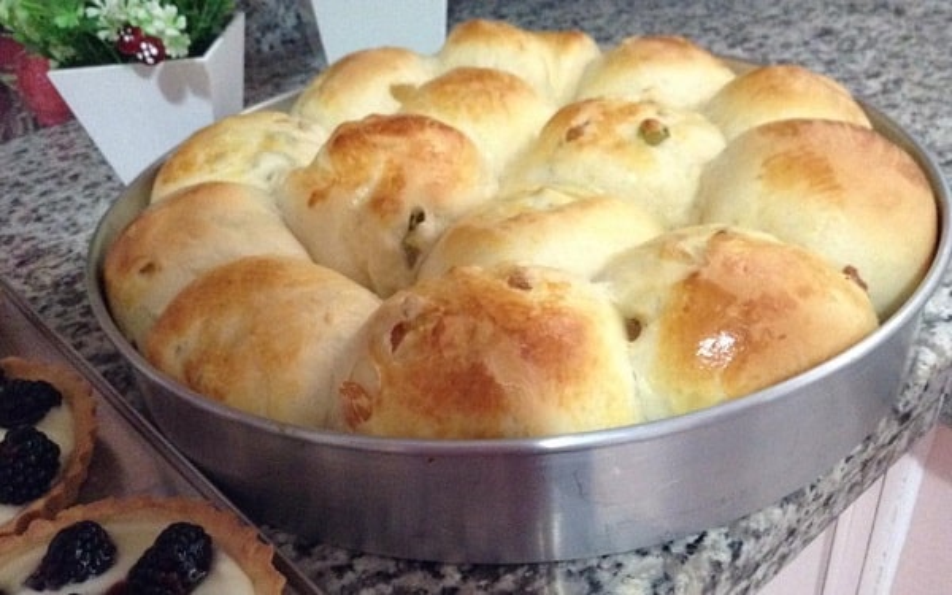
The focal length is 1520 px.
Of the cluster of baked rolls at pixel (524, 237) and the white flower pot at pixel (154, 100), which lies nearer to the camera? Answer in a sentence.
Looking at the cluster of baked rolls at pixel (524, 237) and the white flower pot at pixel (154, 100), the camera sits closer to the cluster of baked rolls.
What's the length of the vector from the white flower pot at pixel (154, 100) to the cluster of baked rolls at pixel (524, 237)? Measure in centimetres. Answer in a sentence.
The 3D distance between the white flower pot at pixel (154, 100) and the cluster of baked rolls at pixel (524, 237) comes to 25.1 centimetres.
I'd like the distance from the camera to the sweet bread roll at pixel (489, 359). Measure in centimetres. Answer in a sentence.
The photo places the sweet bread roll at pixel (489, 359) at a depth of 47.1 centimetres.
